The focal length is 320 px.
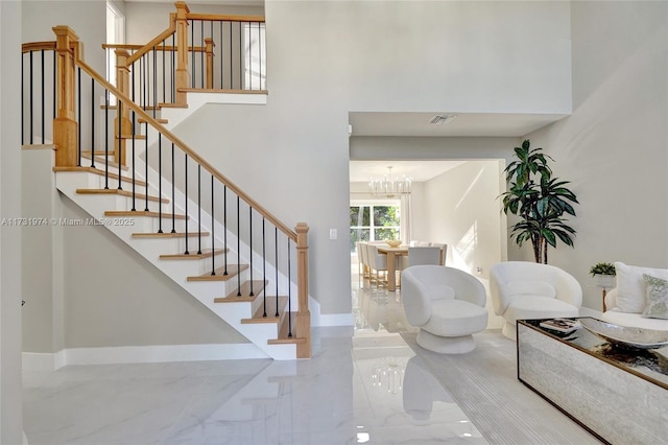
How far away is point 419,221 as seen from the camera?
1006 cm

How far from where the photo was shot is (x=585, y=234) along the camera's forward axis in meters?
4.21

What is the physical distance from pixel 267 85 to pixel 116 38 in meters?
3.03

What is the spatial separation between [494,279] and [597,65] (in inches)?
116

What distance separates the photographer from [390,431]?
6.17 ft

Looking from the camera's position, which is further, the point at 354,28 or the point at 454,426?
the point at 354,28

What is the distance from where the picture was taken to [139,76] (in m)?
4.77

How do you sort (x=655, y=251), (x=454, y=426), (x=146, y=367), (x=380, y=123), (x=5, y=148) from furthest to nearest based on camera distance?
(x=380, y=123)
(x=655, y=251)
(x=146, y=367)
(x=454, y=426)
(x=5, y=148)

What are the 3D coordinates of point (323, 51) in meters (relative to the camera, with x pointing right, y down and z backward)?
(-0.13, -2.08, -3.95)

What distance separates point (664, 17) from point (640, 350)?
3430 mm

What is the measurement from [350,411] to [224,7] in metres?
5.88

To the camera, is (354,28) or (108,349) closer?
(108,349)

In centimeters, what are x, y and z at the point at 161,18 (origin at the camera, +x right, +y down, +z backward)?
(-275, -325, -514)

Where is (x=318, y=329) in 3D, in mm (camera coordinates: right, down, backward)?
(-178, 1261, -3811)

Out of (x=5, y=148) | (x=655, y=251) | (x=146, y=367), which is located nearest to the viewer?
(x=5, y=148)

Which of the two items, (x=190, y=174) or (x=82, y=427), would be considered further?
(x=190, y=174)

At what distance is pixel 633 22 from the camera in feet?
11.6

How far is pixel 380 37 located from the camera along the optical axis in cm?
399

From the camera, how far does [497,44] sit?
13.4 feet

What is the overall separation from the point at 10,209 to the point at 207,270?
6.73 ft

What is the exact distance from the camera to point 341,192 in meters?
3.99

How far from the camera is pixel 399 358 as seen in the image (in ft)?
9.54

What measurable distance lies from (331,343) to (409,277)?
3.49 ft
